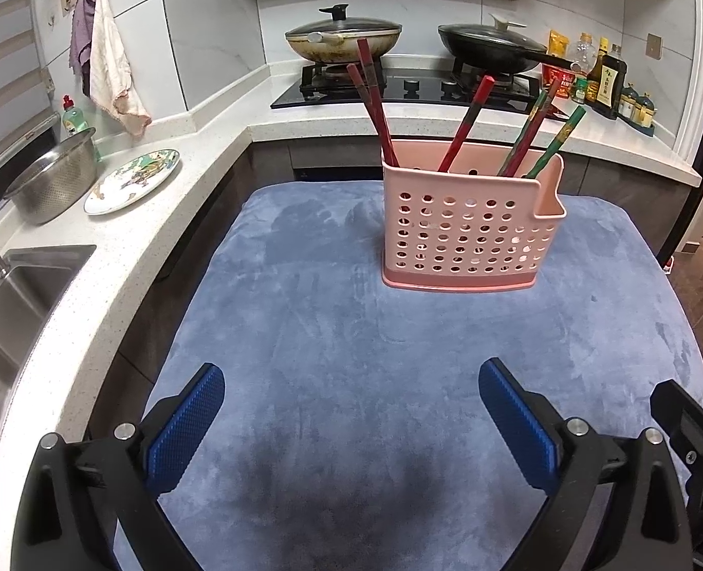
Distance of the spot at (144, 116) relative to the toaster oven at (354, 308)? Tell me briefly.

I can't see the toaster oven here.

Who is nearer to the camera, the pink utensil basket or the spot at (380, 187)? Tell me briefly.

The pink utensil basket, I think.

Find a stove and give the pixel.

(415, 88)

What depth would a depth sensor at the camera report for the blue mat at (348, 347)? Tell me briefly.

I'd say 300 mm.

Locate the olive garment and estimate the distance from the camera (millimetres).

This photo doesn't show any olive garment.

